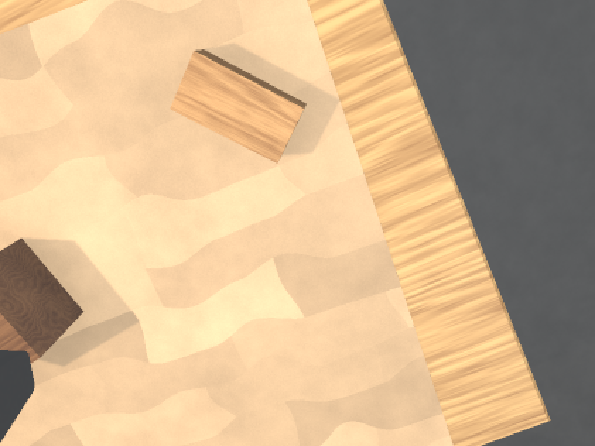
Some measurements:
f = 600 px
- How far past the fingertips, in the pointing direction, is the block @ [238, 105]?
A: 24 centimeters
B: 5 centimeters
C: 51 centimeters
D: 11 centimeters
- A
- How much reach is still needed along the approach axis to get level with the spot at pixel [84, 254]?
A: 26 centimeters
B: 12 centimeters
- A
- Which side would I find the block @ [238, 105] on relative to my fingers, left or right?
A: left
B: right
- A
- sideways + vertical offset from gripper axis to the spot at pixel [102, 93]
A: right by 14 centimeters, up by 2 centimeters
B: left by 14 centimeters, up by 2 centimeters
- B
- Going by the picture from the wrist, should the gripper shift up or shift down to point at the block @ [238, 105]?
A: up
B: down
- A
- left/right distance from the fingertips to the spot at pixel [84, 254]
A: left by 17 centimeters
B: right by 17 centimeters
- A
- How should I move, left or right, to get my gripper in line with the spot at pixel [2, 67]?
A: right
B: left
- B
